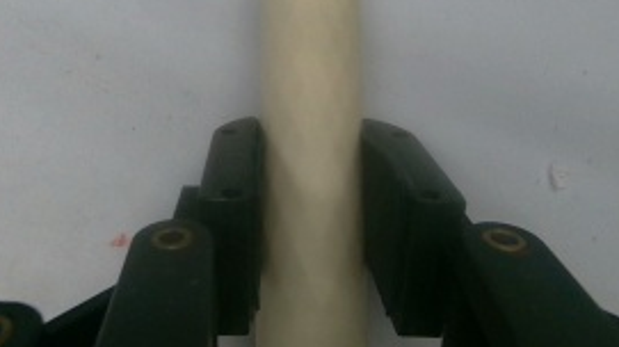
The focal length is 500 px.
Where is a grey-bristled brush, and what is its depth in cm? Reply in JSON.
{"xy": [309, 81], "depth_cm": 9.2}
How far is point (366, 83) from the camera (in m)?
0.12
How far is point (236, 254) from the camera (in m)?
0.07
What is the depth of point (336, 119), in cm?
9.1
